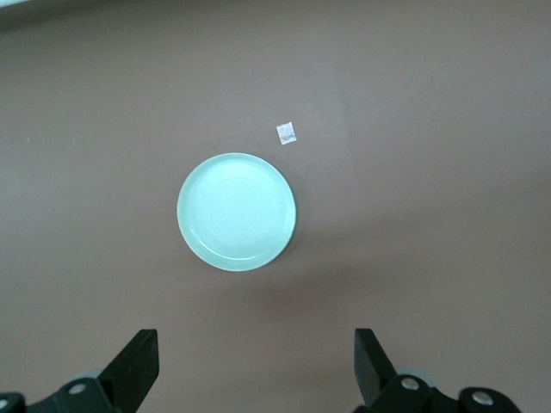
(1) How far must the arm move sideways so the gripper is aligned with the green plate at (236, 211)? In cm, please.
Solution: My estimate is 5.7 centimeters to the left.
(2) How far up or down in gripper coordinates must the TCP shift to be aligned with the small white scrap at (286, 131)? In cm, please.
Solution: Move 15.2 centimeters up.
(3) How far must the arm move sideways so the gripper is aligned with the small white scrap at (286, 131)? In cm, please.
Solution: My estimate is 2.2 centimeters to the right.
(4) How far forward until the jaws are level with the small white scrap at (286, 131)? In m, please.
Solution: I'd say 0.363 meters.
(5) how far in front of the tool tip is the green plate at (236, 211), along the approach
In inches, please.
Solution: 14.6 inches from the fingertips.
